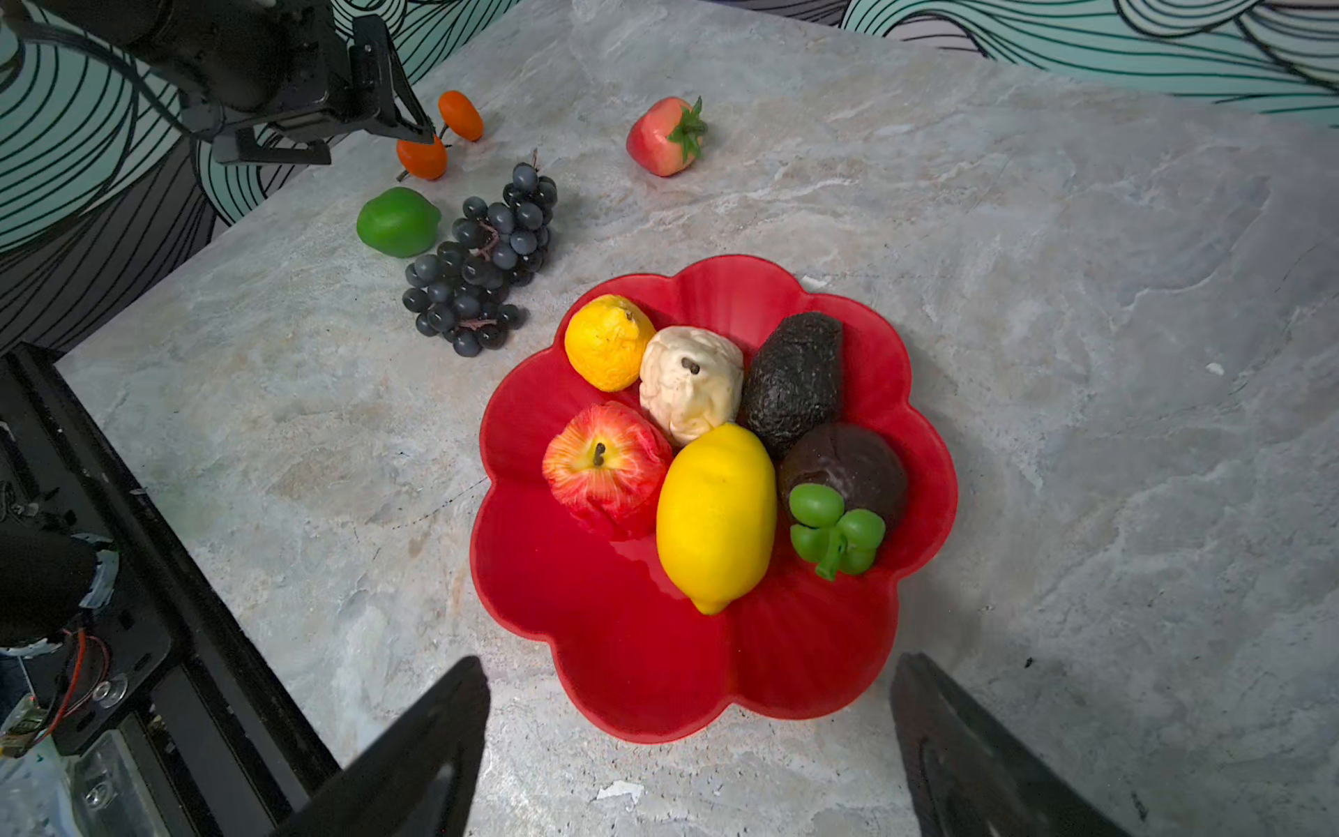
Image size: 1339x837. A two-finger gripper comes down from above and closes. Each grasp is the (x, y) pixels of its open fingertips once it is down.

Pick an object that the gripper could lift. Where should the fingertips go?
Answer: [[622, 160], [712, 128]]

